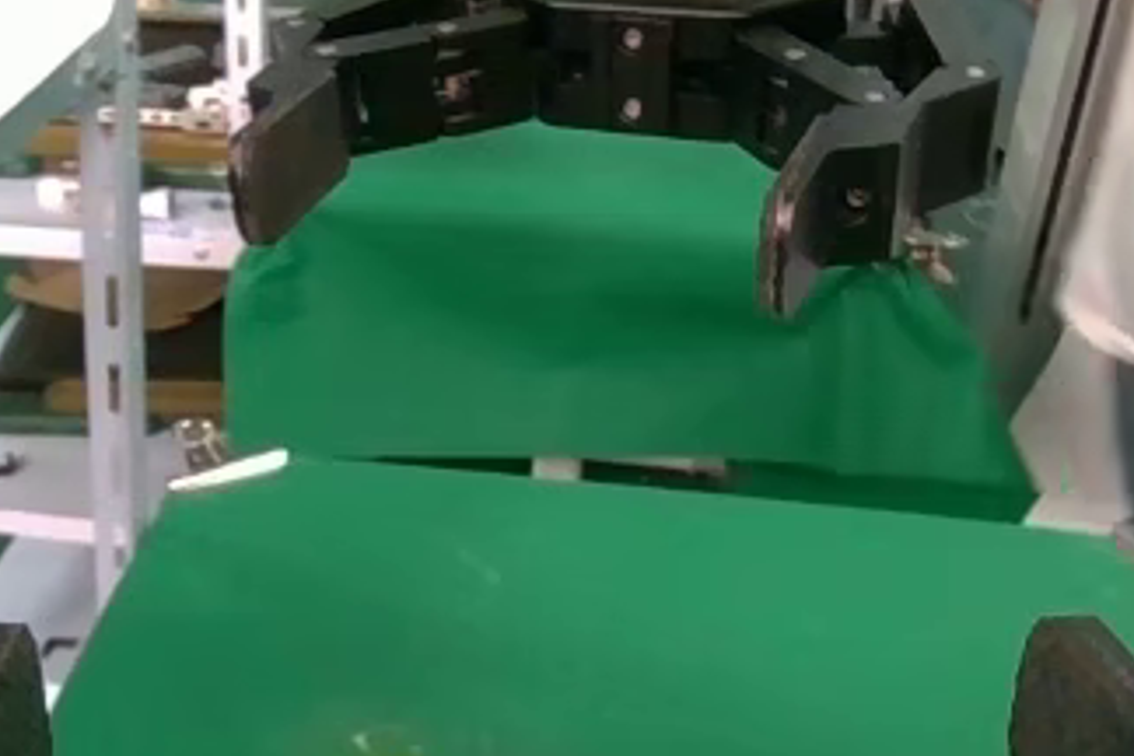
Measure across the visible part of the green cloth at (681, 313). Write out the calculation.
Physical size ≈ 64.8 cm
Opposite edges: (235, 272), (970, 341)
Size in the image = √((970 − 235)² + (341 − 272)²) = 738 px
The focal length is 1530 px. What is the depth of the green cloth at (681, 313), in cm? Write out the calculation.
Depth = focal length × physical size / size in the image = 1530 × 64.8 / 738 = 134.3 cm
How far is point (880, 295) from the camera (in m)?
1.35
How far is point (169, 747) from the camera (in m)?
0.69
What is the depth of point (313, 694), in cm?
72.4
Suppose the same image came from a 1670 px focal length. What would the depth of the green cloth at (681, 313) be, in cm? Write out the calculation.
Depth = focal length × physical size / size in the image = 1670 × 64.8 / 738 = 146.6 cm
